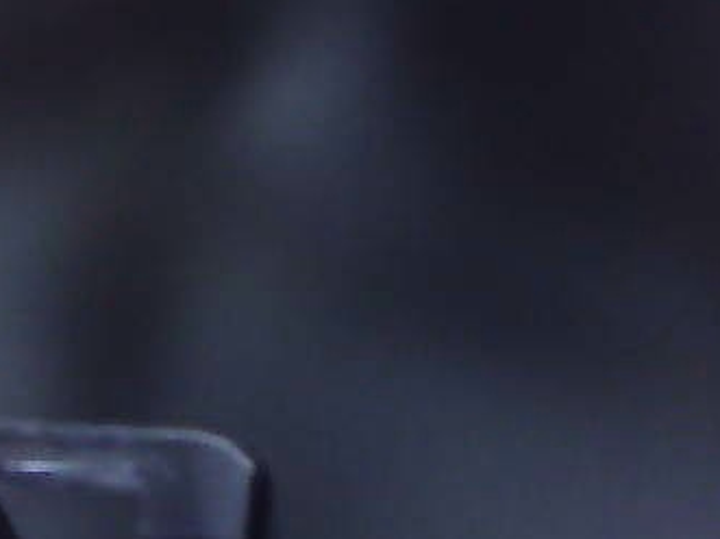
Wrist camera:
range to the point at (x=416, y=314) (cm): 26.4
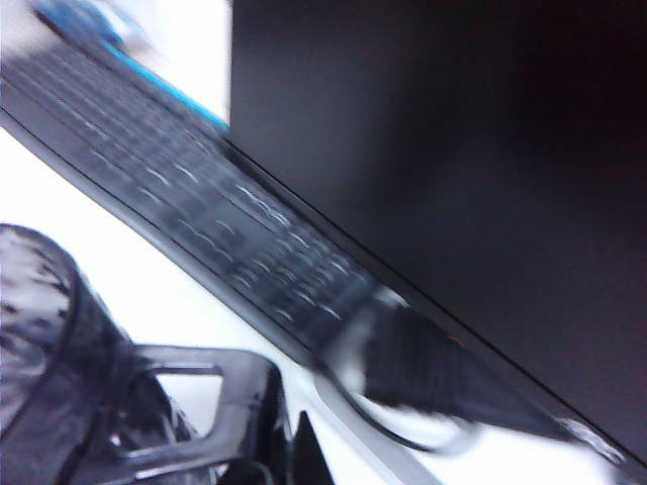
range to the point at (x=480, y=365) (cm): 30.5
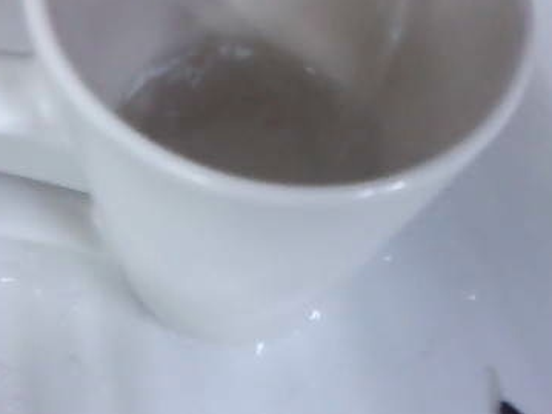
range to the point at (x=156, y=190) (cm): 10.6
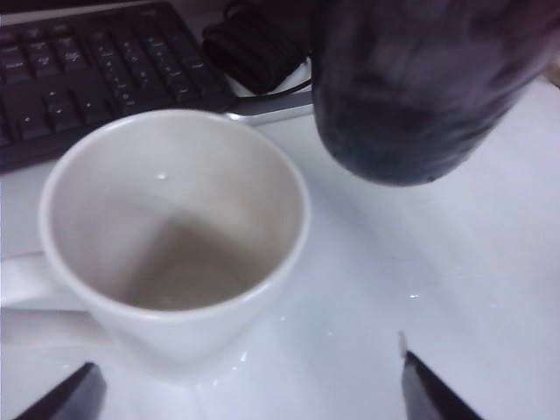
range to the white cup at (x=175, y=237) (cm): 20.8
